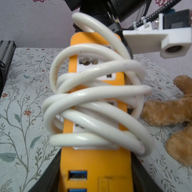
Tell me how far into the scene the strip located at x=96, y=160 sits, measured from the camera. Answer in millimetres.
75
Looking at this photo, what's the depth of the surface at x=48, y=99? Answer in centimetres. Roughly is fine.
8
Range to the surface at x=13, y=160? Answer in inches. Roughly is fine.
8
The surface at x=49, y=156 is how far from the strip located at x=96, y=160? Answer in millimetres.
172
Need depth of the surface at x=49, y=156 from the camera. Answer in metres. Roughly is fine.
0.21
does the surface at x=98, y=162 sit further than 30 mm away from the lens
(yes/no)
Yes
